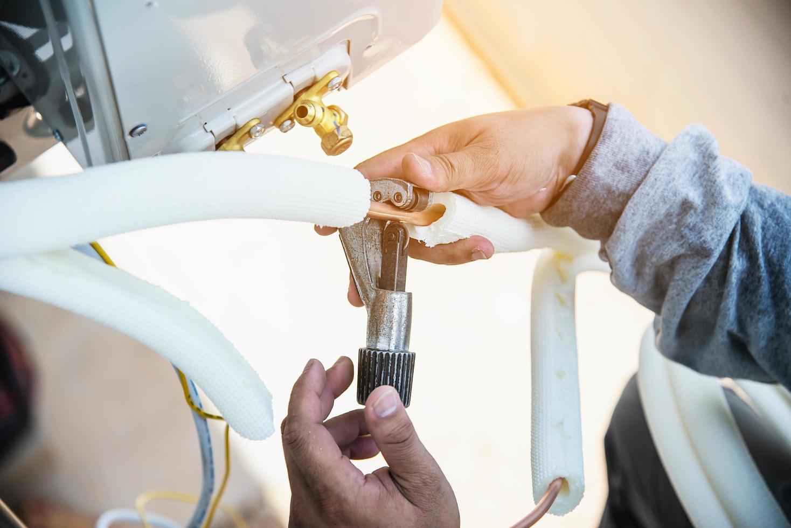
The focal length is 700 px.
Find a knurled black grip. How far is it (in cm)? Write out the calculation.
Position in the image: (384, 373)
Edges: (356, 373), (412, 372)
Span in pixels = √((412 − 356)² + (373 − 372)²) = 56 px
Physical span ≈ 4.0 cm
Distance = focal length × physical span / span in pixels = 700 × 4.0 / 56 = 50.0 cm
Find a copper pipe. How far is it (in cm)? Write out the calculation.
Position in the image: (406, 214)
Edges: (368, 211), (441, 216)
Span in pixels = √((441 − 368)² + (216 − 211)²) = 73 px
Physical span ≈ 5.6 cm
Distance = focal length × physical span / span in pixels = 700 × 5.6 / 73 = 53.7 cm
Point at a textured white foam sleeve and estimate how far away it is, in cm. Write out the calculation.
Position in the image: (554, 382)
Edges: (551, 250), (559, 513)
Span in pixels = √((559 − 551)² + (513 − 250)²) = 263 px
Physical span ≈ 23.6 cm
Distance = focal length × physical span / span in pixels = 700 × 23.6 / 263 = 62.8 cm
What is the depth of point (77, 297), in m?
0.401
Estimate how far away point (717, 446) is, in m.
0.674
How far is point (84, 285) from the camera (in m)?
0.403
